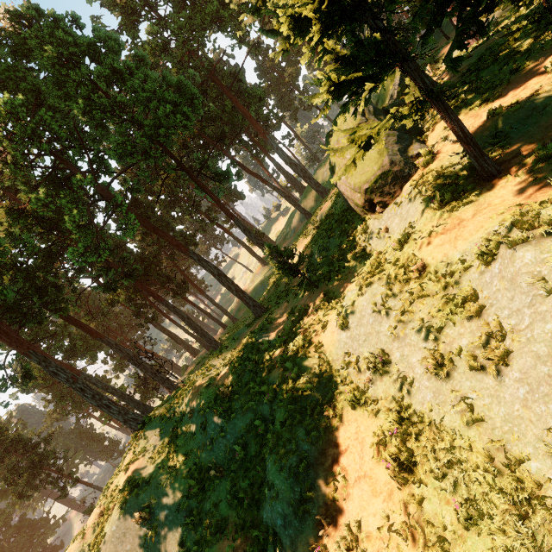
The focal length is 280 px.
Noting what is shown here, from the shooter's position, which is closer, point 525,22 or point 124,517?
point 525,22

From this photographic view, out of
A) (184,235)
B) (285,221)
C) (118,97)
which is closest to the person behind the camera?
(118,97)

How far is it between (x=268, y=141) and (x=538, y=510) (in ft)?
126

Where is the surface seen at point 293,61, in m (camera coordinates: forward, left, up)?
(61.31, -3.93, 47.61)

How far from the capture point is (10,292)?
50.5ft

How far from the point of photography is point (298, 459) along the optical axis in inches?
310

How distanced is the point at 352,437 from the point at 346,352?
2.41m

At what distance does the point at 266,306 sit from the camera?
22328 mm

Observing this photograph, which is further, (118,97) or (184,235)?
(184,235)

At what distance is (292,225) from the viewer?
1783 inches

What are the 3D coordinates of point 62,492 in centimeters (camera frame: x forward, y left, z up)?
(4025, 3113, -3163)

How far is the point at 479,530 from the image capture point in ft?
13.5

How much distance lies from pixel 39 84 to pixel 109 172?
593cm

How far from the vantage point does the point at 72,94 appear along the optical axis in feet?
57.7

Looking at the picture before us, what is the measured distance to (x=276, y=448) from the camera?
843 centimetres

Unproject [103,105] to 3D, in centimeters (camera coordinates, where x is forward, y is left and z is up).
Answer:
(1558, 976, 961)

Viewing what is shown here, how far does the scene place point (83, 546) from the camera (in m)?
13.3

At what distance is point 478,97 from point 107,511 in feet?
79.1

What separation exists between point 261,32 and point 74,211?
12.6 metres

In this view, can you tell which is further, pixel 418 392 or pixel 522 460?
pixel 418 392

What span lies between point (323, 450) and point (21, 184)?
23.1 metres

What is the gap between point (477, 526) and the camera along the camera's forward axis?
414cm

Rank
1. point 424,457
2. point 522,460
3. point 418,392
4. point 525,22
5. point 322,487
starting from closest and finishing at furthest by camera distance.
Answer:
point 522,460 < point 424,457 < point 418,392 < point 322,487 < point 525,22
